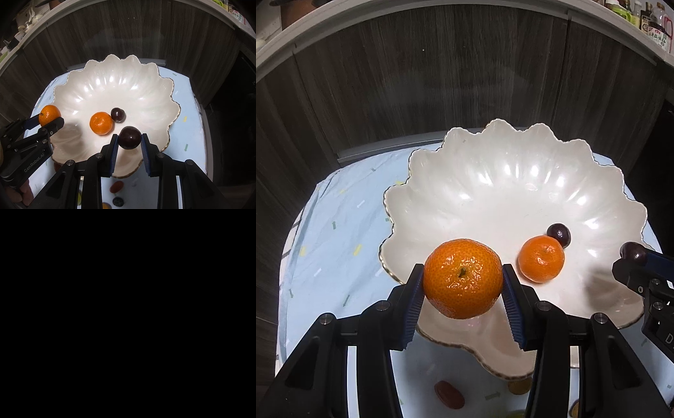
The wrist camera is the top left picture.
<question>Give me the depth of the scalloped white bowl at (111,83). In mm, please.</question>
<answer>~267 millimetres</answer>
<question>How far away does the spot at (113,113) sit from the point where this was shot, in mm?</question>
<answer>~194 millimetres</answer>
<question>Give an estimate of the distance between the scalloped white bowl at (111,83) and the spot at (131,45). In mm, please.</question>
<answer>~255 millimetres</answer>
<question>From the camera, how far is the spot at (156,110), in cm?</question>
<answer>~19.9 centimetres</answer>
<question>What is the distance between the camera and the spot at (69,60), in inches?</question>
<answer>~17.8 inches</answer>
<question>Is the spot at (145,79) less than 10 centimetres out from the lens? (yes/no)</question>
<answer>no</answer>
